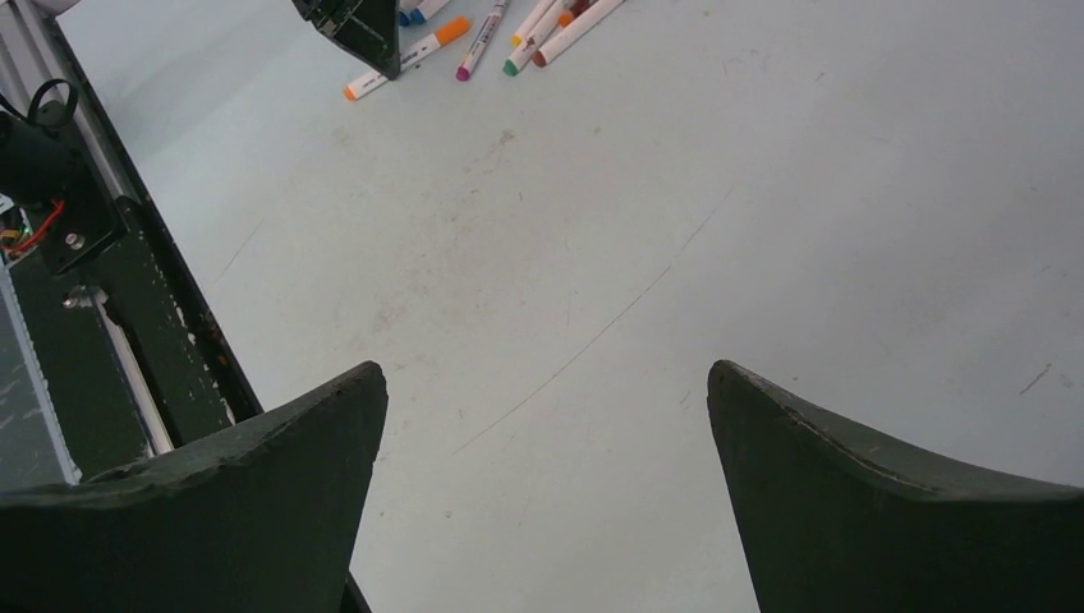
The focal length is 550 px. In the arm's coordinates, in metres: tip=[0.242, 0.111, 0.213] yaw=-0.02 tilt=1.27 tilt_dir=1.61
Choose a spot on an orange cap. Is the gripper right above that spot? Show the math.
Orange cap: pixel (456, 26)
Spot straight below the gripper: (610, 457)
Gap right in the picture ~ -0.114 m
Gap up in the picture ~ 0.364 m
Picture right, in the arm's axes = (cos(yaw), sin(yaw)) = (cos(-0.02), sin(-0.02)) = (1.000, -0.020)
Picture up, in the arm's axes = (-sin(yaw), cos(yaw)) = (0.020, 1.000)
Move = gap right * picture right + gap up * picture up = -0.114 * (1.000, -0.020) + 0.364 * (0.020, 1.000) = (-0.107, 0.366) m
Goal = tip + move = (0.242, 0.111) + (-0.107, 0.366) = (0.135, 0.477) m
Distance to move = sqrt((-0.107)**2 + 0.366**2) = 0.381 m
Lined up (within 0.02 m)? 0.381 >= 0.02, so no
